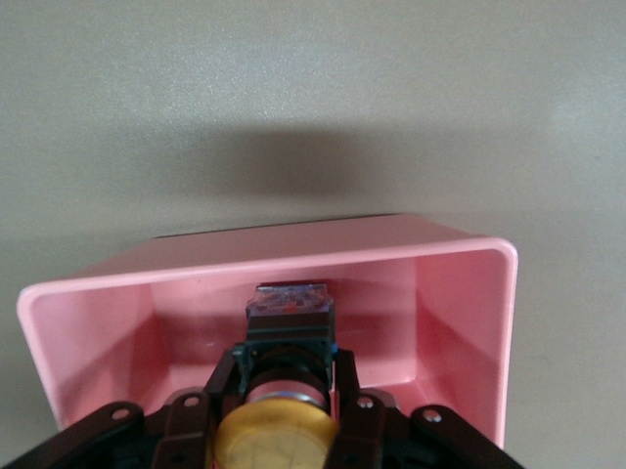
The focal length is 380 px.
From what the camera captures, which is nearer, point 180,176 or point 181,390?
point 180,176

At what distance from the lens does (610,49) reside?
171mm

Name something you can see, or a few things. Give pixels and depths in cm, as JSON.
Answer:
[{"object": "yellow button", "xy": [278, 436], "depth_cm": 10.2}]

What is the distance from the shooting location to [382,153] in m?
0.175

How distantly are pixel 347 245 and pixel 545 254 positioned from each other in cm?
13.1

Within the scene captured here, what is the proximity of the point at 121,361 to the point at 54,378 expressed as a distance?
0.038m

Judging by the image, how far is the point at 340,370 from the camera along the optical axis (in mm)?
136

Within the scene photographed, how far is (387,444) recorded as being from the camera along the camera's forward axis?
0.103 m

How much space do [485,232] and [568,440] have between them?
150 millimetres

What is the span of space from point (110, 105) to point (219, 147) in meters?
0.049

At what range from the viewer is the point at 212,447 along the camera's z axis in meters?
0.101

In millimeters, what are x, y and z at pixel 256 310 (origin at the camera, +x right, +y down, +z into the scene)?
(-24, 30, 154)

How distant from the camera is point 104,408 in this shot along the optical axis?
10.7cm

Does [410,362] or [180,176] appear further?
[410,362]

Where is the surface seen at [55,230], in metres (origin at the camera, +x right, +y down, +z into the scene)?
(-0.119, -0.003, 0.172)

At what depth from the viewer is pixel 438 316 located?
173 millimetres

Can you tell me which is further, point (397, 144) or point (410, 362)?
point (410, 362)

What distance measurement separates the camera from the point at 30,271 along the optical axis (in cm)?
17.6
